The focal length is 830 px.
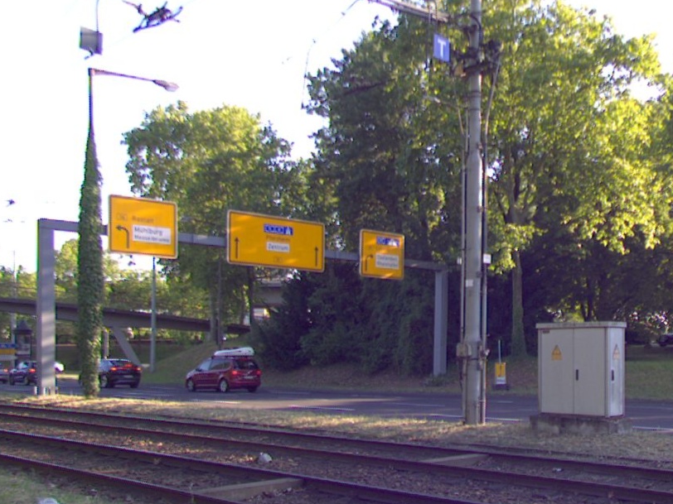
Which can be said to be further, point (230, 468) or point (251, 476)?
point (230, 468)

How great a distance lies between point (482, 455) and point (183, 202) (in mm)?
48083

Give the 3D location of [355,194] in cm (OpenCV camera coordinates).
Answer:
(116, -305, 4663)

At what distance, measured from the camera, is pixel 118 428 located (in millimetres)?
19537

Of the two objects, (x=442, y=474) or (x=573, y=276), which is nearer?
(x=442, y=474)

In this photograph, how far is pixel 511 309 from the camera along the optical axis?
39.3 meters

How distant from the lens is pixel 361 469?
11130 millimetres

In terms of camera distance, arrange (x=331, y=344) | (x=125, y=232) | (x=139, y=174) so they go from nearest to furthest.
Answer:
(x=125, y=232) < (x=331, y=344) < (x=139, y=174)

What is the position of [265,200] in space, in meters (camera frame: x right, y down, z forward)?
(-4.46, -3.15, 55.73)

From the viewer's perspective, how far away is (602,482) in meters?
9.59

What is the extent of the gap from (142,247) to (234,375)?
960 cm

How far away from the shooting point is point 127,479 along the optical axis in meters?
10.9

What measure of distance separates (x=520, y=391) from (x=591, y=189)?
888 centimetres

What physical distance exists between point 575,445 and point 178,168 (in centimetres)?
5813

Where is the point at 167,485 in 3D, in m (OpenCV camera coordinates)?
(-2.00, 2.72, 10.07)

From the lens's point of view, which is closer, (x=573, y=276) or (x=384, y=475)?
(x=384, y=475)

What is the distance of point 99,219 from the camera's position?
26859 millimetres

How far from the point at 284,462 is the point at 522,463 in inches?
136

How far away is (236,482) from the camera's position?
10.2m

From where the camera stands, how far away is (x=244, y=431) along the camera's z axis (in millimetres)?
16267

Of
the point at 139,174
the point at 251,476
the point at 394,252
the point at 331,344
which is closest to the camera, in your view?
the point at 251,476

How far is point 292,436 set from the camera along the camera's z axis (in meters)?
15.1

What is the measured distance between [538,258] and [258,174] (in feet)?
56.2
